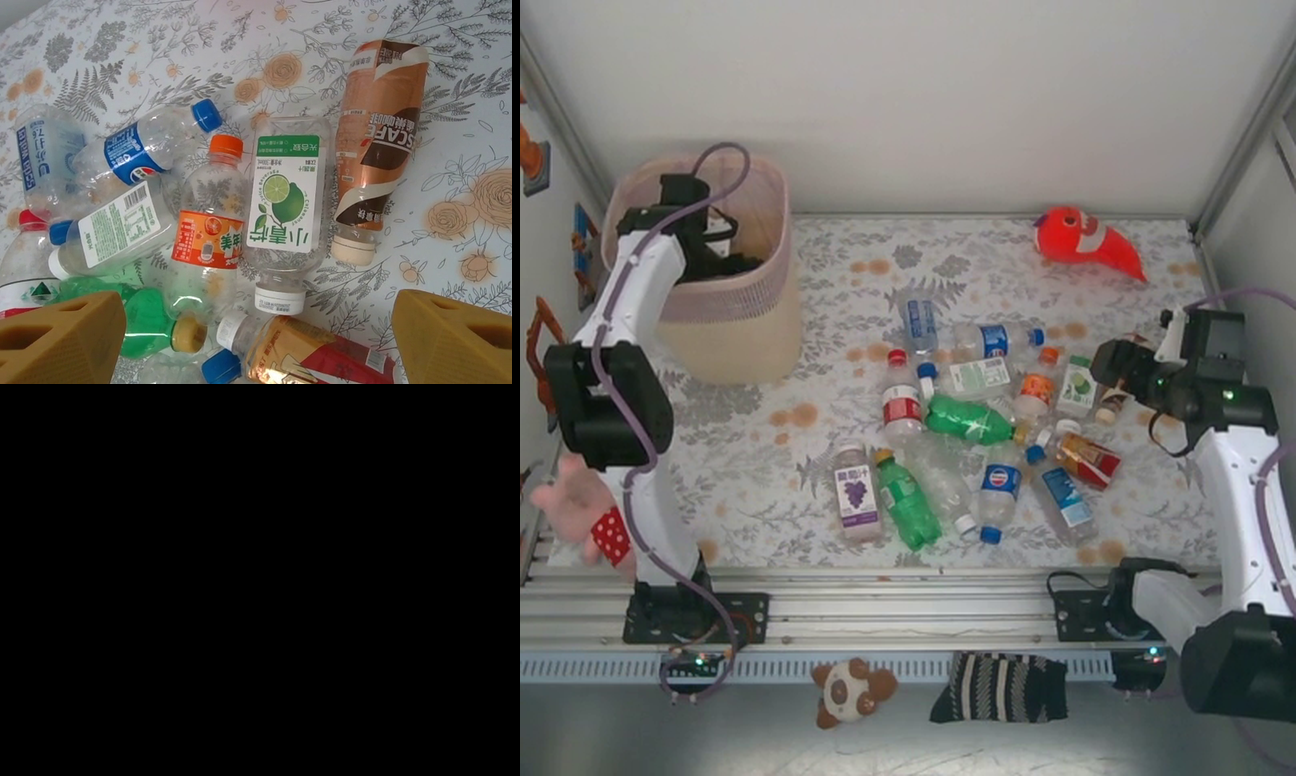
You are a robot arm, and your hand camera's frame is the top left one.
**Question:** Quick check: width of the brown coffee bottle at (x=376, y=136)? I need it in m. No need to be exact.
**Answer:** 0.05 m.

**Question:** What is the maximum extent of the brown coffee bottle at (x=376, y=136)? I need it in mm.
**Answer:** 163 mm.

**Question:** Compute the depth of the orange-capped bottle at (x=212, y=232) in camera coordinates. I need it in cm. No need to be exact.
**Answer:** 25 cm.

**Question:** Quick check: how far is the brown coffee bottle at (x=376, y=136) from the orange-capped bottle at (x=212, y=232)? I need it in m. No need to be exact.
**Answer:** 0.14 m.

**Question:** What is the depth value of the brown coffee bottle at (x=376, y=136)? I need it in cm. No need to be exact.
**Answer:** 22 cm.

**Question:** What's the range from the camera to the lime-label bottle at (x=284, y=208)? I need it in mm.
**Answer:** 249 mm.

